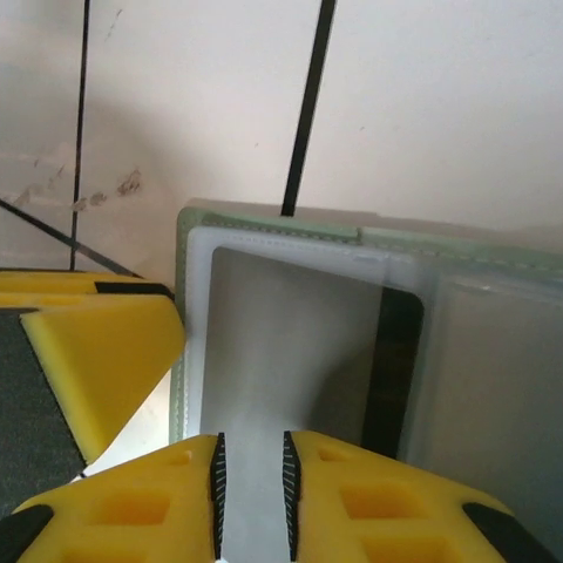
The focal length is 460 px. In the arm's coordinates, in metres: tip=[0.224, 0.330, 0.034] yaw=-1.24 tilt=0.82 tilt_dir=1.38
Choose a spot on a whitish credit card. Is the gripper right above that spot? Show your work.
Whitish credit card: at (280, 340)
Spot straight below the gripper: (313, 427)
Gap right in the picture ≈ -0.009 m
Gap up in the picture ≈ 0.020 m
Picture right, in the arm's axes = (cos(yaw), sin(yaw)) = (cos(-1.24), sin(-1.24)) = (0.325, -0.946)
Picture up, in the arm's axes = (-sin(yaw), cos(yaw)) = (0.946, 0.325)
Move = gap right · picture right + gap up · picture up = -0.009 · (0.325, -0.946) + 0.020 · (0.946, 0.325) = (0.016, 0.015) m
Target = tip + move = (0.224, 0.330) + (0.016, 0.015) = (0.240, 0.345) m
Length of the move = √(0.016² + 0.015²) = 0.022 m
Lined up (within 0.02 m)? 0.022 ≥ 0.02, so no
